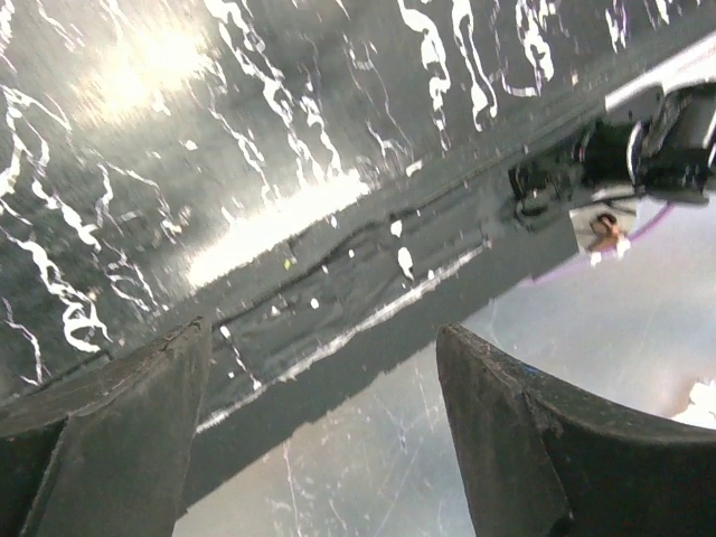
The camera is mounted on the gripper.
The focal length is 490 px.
am i right that the spot at (x=367, y=421) is further from camera than the spot at (x=627, y=414)
A. Yes B. No
A. Yes

Given the spot at (x=122, y=37) and the spot at (x=558, y=178), return the one closer to the camera.
A. the spot at (x=558, y=178) B. the spot at (x=122, y=37)
B. the spot at (x=122, y=37)

How far off is the spot at (x=517, y=450) from whoever took this picture?
A. 5.0 centimeters B. 2.8 centimeters C. 9.0 centimeters
C. 9.0 centimeters

In the actual world, the spot at (x=627, y=414) is how far from the spot at (x=367, y=421)?
A. 38.6 centimeters B. 73.1 centimeters
A. 38.6 centimeters

Which is closer: the spot at (x=105, y=215), the spot at (x=347, y=510)?
A. the spot at (x=347, y=510) B. the spot at (x=105, y=215)
B. the spot at (x=105, y=215)

What's the spatial distance between the spot at (x=122, y=37) and the spot at (x=105, y=215)?
A. 7.1 centimeters B. 4.1 centimeters C. 12.2 centimeters D. 2.3 centimeters
C. 12.2 centimeters

